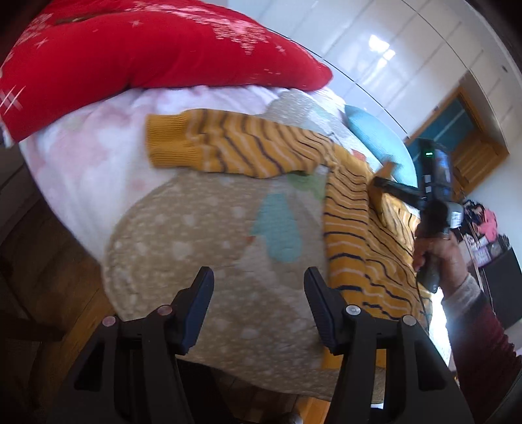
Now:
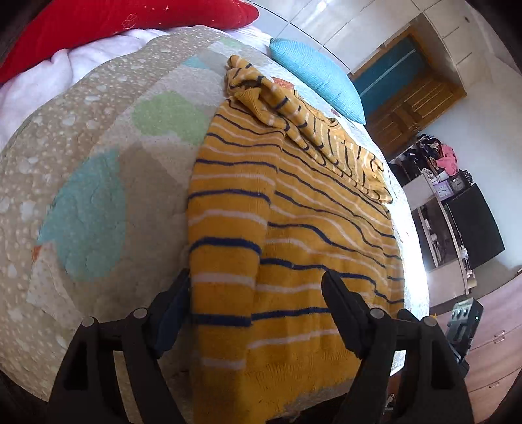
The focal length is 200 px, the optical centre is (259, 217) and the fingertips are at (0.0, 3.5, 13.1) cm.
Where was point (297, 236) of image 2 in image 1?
[374, 266]
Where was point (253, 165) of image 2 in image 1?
[355, 221]
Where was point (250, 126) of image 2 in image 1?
[347, 194]
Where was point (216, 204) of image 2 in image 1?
[344, 238]
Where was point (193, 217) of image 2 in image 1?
[331, 243]
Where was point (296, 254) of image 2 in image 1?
[372, 276]
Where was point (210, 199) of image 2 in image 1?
[340, 235]
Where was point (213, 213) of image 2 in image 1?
[345, 243]
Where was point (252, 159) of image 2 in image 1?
[354, 217]
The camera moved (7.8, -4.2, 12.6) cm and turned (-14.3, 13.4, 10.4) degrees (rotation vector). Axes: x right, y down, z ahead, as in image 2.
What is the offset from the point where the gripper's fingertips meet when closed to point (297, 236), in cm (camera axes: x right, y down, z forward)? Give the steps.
In image 1: (374, 266)
Lens distortion: too large to triangulate
Estimated depth ≈ 16.5 cm
Right of the camera = (x - centre x) · depth / focal length = (297 - 259) · 16.5 / 200 = 3.1 cm
Down from the camera = (y - centre y) · depth / focal length = (236 - 217) · 16.5 / 200 = 1.6 cm
Offset = (right, down, depth) - fingertips = (3.1, 1.6, 16.5) - (0.0, 3.5, 13.1) = (3.1, -1.9, 3.4) cm
Between the fingers? no
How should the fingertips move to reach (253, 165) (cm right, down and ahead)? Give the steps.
In image 1: (355, 221)
Lens distortion: too large to triangulate
Estimated depth ≈ 16.7 cm
Right of the camera ≈ -0.5 cm
Down from the camera ≈ -4.5 cm
Offset = (right, down, depth) - fingertips = (-0.5, -4.5, 16.7) - (0.0, 3.5, 13.1) = (-0.5, -8.0, 3.6) cm
Between the fingers? no
